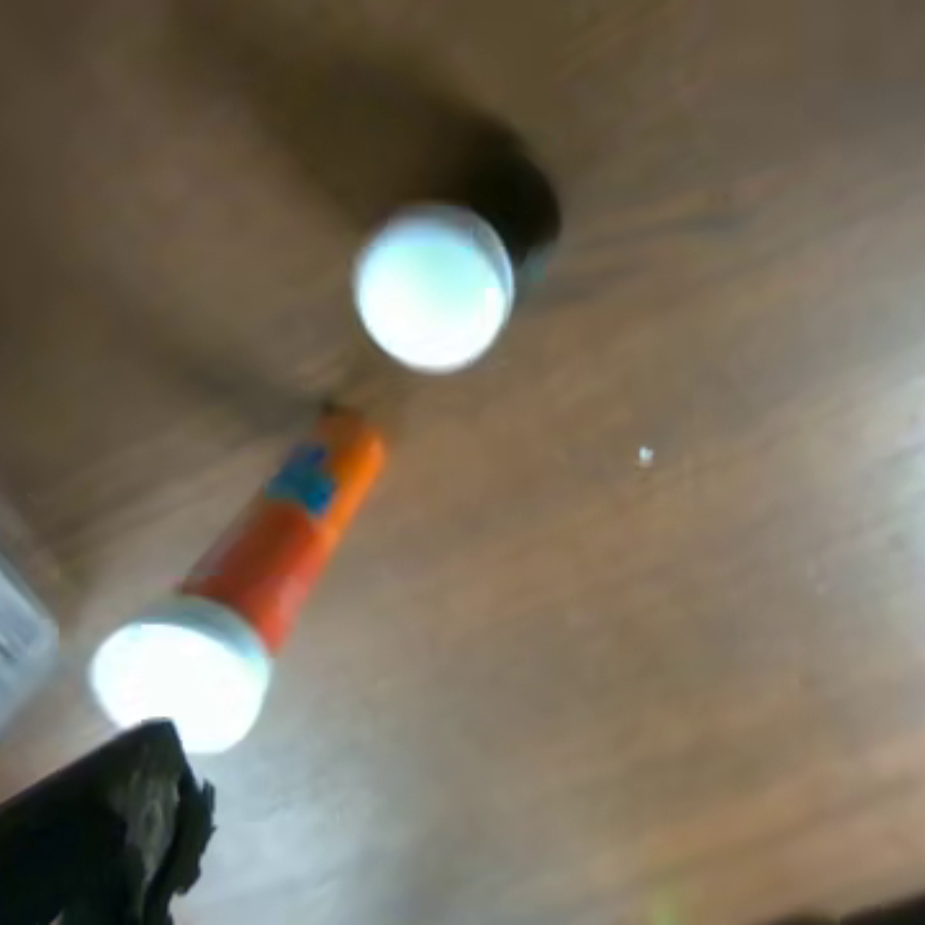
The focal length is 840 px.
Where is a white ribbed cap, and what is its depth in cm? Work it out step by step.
Position in the image: (435, 265)
Edge pixels: (434, 206), (434, 371)
Apparent size = 371 - 206 = 165 px
Real size ~ 3.2 cm
Depth = focal length * real size / apparent size = 840 * 3.2 / 165 = 16.3 cm
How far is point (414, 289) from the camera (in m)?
0.163
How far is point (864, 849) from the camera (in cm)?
36.6
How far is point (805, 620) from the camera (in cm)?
32.0
